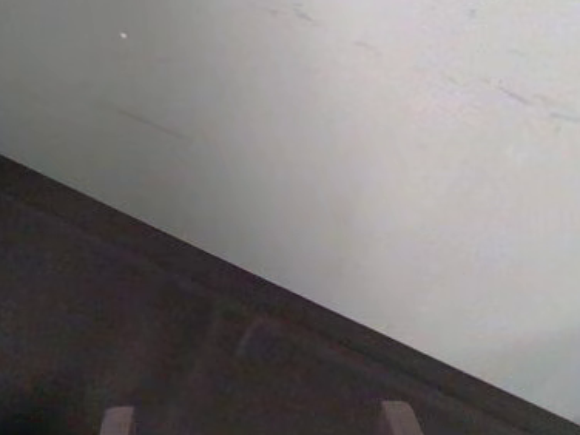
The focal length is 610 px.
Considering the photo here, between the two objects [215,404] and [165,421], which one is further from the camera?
[215,404]

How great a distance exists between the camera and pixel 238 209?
29.17 inches

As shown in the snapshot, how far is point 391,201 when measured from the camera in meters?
0.698

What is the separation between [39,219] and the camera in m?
0.380

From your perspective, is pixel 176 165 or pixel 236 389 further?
pixel 176 165

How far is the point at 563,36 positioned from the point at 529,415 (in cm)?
37.2

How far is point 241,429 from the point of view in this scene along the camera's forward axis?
30.7 centimetres

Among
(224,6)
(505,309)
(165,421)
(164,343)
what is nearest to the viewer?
(165,421)

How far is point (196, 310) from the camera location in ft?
1.206

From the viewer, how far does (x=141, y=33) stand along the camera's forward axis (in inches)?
26.76

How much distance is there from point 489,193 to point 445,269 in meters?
0.102

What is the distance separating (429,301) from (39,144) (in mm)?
528

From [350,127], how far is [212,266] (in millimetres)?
317

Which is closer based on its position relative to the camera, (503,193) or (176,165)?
(503,193)

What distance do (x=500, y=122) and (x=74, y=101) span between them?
49.0cm

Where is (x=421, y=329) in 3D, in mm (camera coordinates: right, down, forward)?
(155, 134, 755)

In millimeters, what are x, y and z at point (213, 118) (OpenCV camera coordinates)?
(-90, -116, 702)

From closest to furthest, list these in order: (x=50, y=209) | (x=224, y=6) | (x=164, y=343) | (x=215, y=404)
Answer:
1. (x=215, y=404)
2. (x=164, y=343)
3. (x=50, y=209)
4. (x=224, y=6)

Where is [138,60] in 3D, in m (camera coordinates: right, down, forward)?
(-0.178, -0.184, 0.693)

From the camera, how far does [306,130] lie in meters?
0.686

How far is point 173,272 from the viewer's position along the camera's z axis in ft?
1.282

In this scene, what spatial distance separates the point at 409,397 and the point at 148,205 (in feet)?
1.568

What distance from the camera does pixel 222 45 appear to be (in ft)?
2.188
